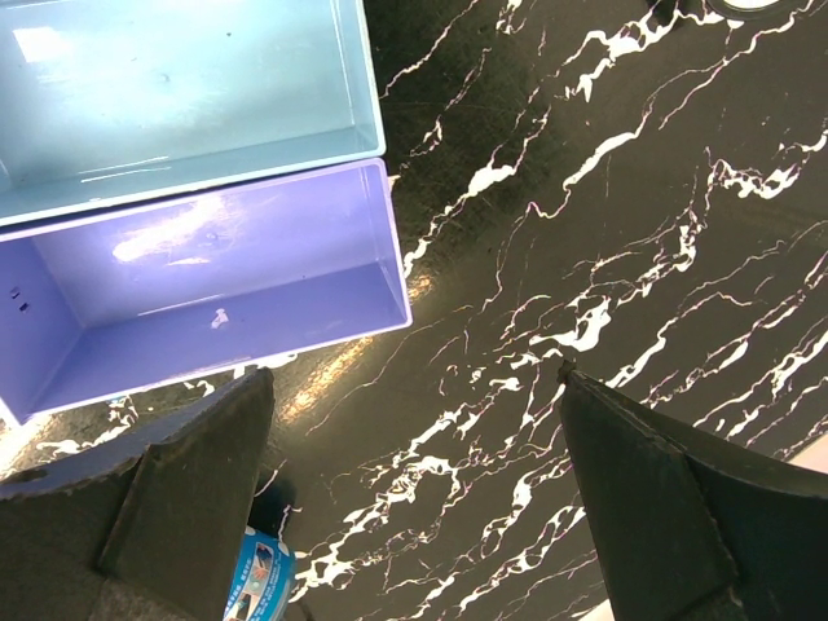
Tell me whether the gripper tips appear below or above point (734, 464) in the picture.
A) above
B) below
A)

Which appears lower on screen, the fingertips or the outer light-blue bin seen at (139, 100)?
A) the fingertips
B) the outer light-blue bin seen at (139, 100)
A)

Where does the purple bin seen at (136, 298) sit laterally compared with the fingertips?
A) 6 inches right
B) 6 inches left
B)

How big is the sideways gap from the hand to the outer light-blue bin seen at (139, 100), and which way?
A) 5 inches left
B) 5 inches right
A)

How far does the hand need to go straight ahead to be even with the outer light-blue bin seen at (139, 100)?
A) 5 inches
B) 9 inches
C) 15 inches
A)

